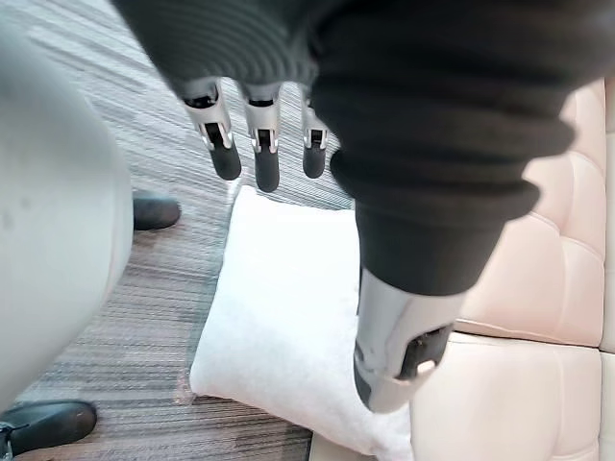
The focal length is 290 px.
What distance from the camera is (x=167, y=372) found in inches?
20.25

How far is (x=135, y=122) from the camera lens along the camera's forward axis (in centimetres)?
53.7

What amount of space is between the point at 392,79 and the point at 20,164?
6.65 inches

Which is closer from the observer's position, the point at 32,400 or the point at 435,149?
the point at 435,149

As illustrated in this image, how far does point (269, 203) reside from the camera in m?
0.56

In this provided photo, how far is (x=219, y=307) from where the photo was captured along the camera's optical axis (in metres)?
0.50

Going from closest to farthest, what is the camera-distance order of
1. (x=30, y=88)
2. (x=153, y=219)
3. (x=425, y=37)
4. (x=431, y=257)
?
(x=425, y=37), (x=431, y=257), (x=30, y=88), (x=153, y=219)

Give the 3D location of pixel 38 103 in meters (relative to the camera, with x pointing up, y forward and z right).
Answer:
(0.065, 0.141, -0.134)

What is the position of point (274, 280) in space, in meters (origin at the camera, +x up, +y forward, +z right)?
(-0.067, 0.453, -0.064)

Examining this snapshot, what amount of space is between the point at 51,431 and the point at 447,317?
1.984 ft

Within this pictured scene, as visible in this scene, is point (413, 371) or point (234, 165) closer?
point (413, 371)

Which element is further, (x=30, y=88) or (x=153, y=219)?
(x=153, y=219)

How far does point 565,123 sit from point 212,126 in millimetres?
127

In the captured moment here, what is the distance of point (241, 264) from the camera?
1.670ft

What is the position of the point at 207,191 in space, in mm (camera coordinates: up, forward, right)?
(91, 576, -213)

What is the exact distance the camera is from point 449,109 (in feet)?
0.17

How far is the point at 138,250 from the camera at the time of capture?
0.51 metres

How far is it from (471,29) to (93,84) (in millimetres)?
677

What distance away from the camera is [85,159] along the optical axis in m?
0.17

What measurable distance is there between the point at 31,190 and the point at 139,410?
0.50m

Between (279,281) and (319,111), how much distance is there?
1.308 feet

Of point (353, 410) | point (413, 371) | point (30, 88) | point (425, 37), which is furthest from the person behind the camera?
point (353, 410)

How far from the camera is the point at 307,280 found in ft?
1.40
